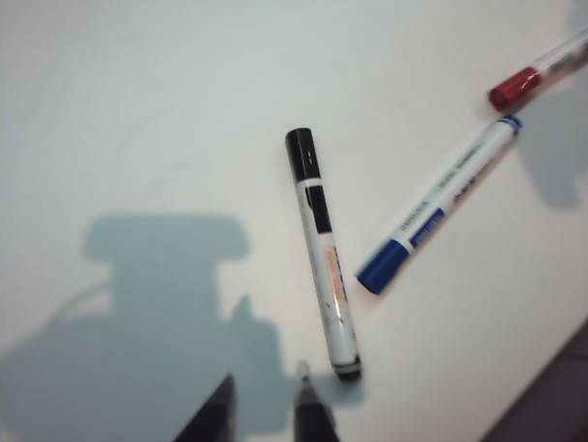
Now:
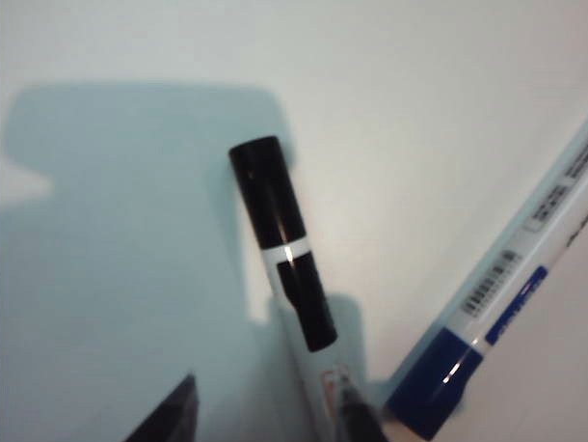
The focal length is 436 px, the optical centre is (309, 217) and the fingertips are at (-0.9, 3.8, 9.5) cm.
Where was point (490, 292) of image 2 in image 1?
[413, 220]
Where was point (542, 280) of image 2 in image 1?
[440, 216]
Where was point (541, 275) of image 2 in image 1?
[440, 213]
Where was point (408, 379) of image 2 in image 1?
[369, 263]
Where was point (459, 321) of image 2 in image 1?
[398, 234]
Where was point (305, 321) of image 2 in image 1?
[316, 218]
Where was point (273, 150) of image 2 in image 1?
[308, 133]
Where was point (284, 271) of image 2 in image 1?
[308, 192]
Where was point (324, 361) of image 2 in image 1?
[325, 240]
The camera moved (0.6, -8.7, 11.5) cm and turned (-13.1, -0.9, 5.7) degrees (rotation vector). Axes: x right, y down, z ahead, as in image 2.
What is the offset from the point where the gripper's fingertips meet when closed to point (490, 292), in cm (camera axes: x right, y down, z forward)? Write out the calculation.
In image 1: (413, 220)
Lens distortion: small
Corrected for the turn = (413, 220) rotated by (13.1, 0.9, -5.7) degrees = (418, 107)
Disparity in y = 107 - 292 = -185 px
Pixels from centre = 107 - 217 = -110 px
Depth = (focal length · move down - pixels from centre · move ahead) / disparity = (436 · (-8.7) - (-110) · 11.5) / (-185) = (-3793.2 - (-1265)) / (-185) = -2528.2 / (-185) = 13.7 cm
Right of the camera = (x - centre x) · depth / focal length = (490 - 309) · 13.7 / 436 = 5.7 cm
Down from the camera = (y - centre y) · depth / focal length = (292 - 217) · 13.7 / 436 = 2.4 cm
Offset = (right, down, depth) - fingertips = (5.7, 2.4, 13.7) - (-0.9, 3.8, 9.5) = (6.6, -1.4, 4.2) cm
Would closing now pinch that exact spot? no
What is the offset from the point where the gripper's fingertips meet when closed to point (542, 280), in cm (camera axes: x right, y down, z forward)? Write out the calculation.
In image 1: (440, 216)
Lens distortion: small
Corrected for the turn = (440, 216) rotated by (13.1, 0.9, -5.7) degrees = (446, 100)
Disparity in y = 100 - 280 = -180 px
Pixels from centre = 100 - 217 = -117 px
Depth = (focal length · move down - pixels from centre · move ahead) / disparity = (436 · (-8.7) - (-117) · 11.5) / (-180) = (-3793.2 - (-1345.5)) / (-180) = -2447.7 / (-180) = 13.6 cm
Right of the camera = (x - centre x) · depth / focal length = (542 - 309) · 13.6 / 436 = 7.3 cm
Down from the camera = (y - centre y) · depth / focal length = (280 - 217) · 13.6 / 436 = 2.0 cm
Offset = (right, down, depth) - fingertips = (7.3, 2.0, 13.6) - (-0.9, 3.8, 9.5) = (8.2, -1.8, 4.1) cm
Would closing now pinch that exact spot? no
